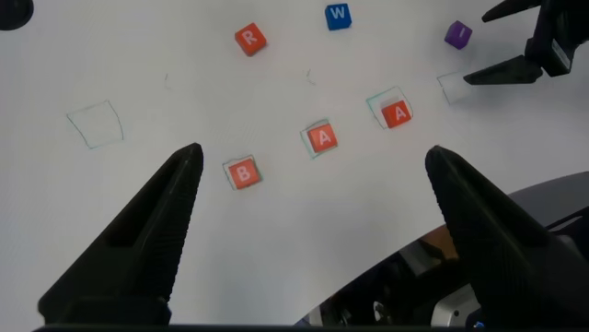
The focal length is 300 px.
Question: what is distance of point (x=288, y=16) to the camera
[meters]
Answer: 0.409 meters

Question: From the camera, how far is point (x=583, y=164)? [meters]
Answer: 0.482 meters

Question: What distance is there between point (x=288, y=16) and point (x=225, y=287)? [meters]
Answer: 0.367 meters

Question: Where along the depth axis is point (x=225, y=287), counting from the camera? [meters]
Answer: 0.365 meters

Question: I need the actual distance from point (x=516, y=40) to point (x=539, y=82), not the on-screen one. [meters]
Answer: 0.079 meters

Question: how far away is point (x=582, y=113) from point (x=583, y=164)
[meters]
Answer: 0.085 meters

